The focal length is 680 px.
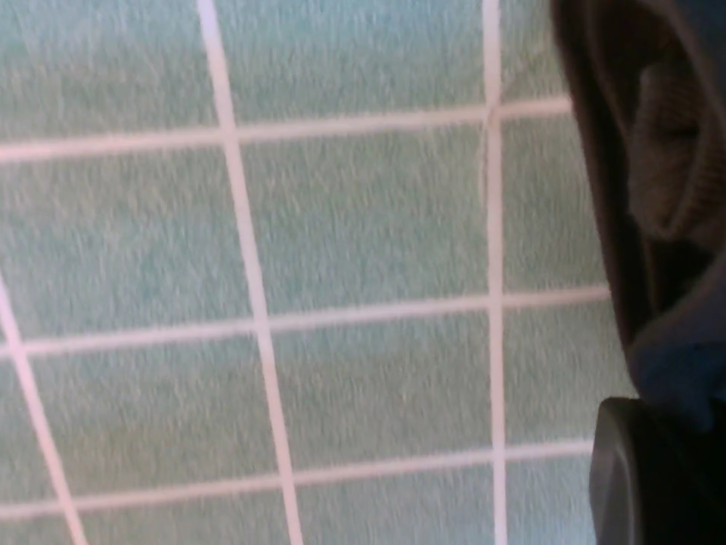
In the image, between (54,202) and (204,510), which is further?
(204,510)

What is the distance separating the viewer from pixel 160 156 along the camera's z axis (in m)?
0.124

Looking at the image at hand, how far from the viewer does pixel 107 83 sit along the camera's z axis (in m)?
0.119

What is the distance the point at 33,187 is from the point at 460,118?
0.253ft

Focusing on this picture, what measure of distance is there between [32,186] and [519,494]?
120mm

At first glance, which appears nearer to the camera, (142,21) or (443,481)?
(142,21)

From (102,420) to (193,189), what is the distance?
2.13 inches

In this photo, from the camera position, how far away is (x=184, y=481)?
151mm

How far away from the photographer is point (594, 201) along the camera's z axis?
0.403 ft

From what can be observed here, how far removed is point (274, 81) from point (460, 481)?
9.5 cm

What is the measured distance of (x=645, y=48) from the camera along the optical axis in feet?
0.365

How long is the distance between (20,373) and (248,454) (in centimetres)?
4.8

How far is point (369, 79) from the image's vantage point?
4.73 inches

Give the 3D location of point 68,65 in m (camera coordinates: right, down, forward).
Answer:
(-0.049, -0.035, 0.118)

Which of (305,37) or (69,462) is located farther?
(69,462)

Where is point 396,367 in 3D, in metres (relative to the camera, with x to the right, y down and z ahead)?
(0.007, 0.020, 0.142)

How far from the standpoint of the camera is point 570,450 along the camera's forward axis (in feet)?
0.497

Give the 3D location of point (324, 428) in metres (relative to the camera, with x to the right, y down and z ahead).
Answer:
(-0.008, 0.034, 0.147)

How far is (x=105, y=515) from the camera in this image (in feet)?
0.504

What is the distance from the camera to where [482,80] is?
0.121m
